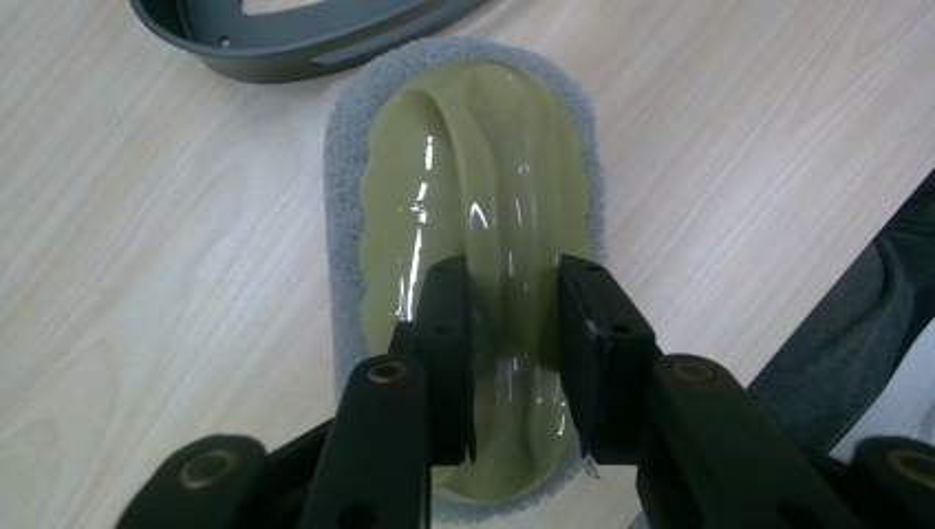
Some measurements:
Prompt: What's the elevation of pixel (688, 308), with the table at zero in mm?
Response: 0 mm

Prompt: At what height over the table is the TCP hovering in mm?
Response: 104 mm

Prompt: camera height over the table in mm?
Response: 213 mm

